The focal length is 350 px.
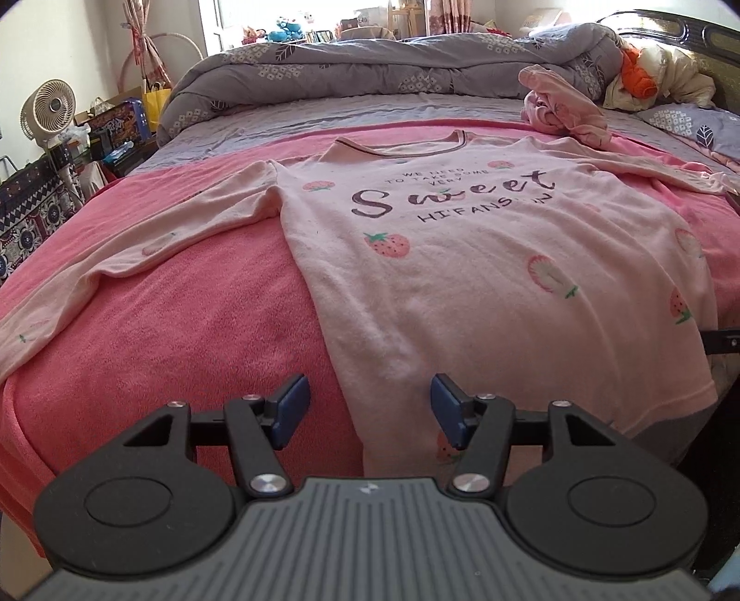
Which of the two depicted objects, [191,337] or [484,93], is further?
[484,93]

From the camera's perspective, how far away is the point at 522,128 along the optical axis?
59.3cm

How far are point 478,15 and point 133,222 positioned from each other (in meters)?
2.74

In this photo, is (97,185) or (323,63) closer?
(323,63)

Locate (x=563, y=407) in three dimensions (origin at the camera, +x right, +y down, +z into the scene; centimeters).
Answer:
(5.6, 3.2, 8.7)

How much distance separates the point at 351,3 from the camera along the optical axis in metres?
2.04

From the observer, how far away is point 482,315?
17.7 centimetres

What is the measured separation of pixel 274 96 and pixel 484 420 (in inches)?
45.52

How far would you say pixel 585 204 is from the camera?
0.27 metres

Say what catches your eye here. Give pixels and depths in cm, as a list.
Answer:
- bed (199, 296): 20.4 cm
- shirt (485, 259): 20.5 cm

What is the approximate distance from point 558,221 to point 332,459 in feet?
0.74

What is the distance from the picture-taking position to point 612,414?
0.578 ft

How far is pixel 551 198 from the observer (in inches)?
10.62

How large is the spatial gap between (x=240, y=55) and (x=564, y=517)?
126.6 centimetres

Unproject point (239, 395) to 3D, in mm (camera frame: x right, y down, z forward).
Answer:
(-65, 47, 157)

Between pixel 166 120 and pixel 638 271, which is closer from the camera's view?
pixel 638 271

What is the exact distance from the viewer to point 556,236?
0.713 ft

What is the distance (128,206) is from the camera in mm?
399
